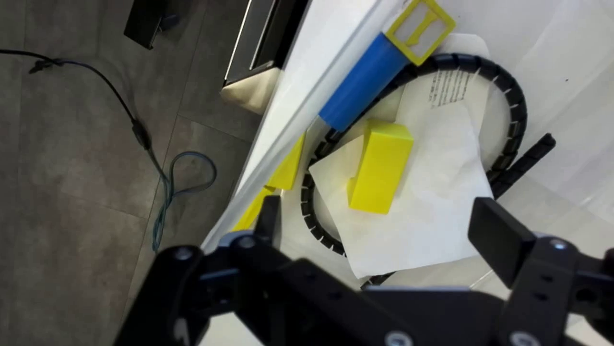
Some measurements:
[request] Given the white napkin at (406, 239) and the small bright yellow block at (389, 141), return the one farther from the camera.
[reply] The white napkin.
[request] Please, the length of the small bright yellow block at (389, 141)? I need it in inches.
[reply] 2.6 in.
[request] What's the small bright yellow block at (389, 141)'s width? I need it in inches.
[reply] 1.2 in.
[request] In three-dimensional space, how far apart are the small bright yellow block at (389, 141) and the white napkin at (406, 239)? I need it in inches.
[reply] 3.9 in.
